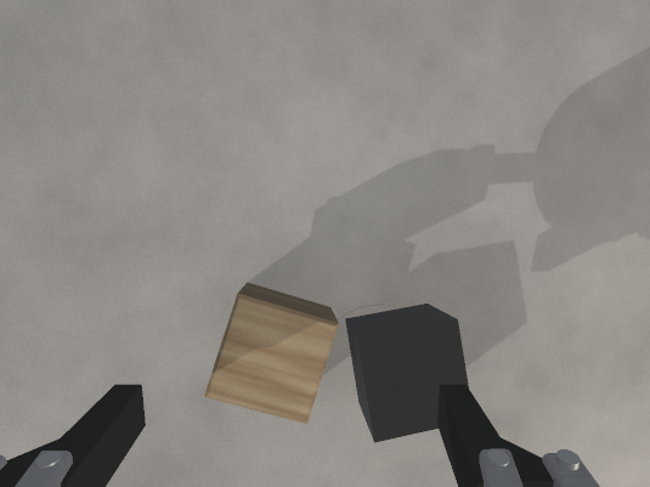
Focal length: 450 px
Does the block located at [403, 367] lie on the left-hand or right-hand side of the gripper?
Right.
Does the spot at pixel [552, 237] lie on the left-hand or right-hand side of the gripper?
Right.
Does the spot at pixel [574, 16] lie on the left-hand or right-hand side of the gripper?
Right.
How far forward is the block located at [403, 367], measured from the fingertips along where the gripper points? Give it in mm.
Approximately 20 mm.
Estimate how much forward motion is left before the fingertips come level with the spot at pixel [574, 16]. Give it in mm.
Approximately 93 mm.
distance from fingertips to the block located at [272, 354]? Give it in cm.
Approximately 2.0 cm.
